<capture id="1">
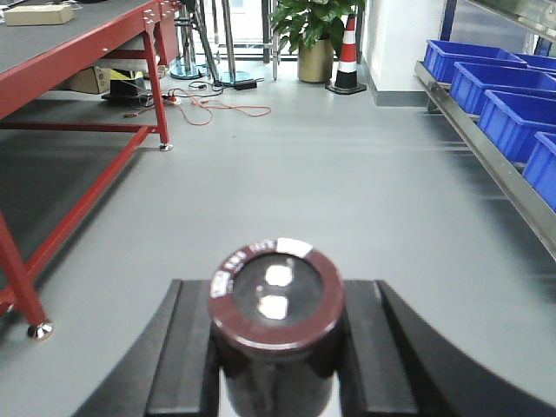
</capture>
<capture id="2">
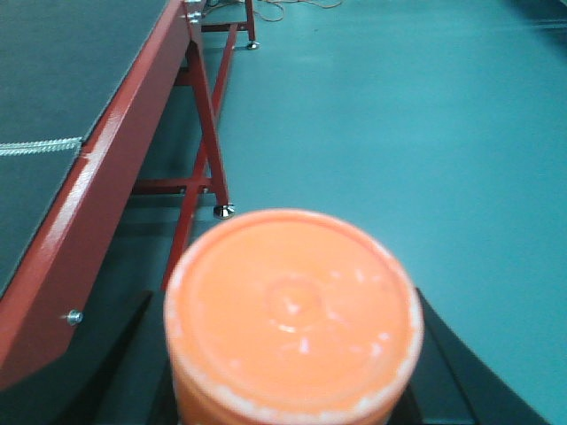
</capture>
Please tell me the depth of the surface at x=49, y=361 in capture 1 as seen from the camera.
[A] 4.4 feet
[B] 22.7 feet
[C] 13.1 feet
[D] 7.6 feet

[A] 4.4 feet

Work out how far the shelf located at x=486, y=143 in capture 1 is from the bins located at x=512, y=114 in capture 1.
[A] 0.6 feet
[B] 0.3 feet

[A] 0.6 feet

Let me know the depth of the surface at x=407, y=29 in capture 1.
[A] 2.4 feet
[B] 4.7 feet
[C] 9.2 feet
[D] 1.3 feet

[C] 9.2 feet

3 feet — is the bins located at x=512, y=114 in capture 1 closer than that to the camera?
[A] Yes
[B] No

[B] No

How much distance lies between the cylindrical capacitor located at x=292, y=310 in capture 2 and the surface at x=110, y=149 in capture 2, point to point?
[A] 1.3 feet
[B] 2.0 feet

[B] 2.0 feet

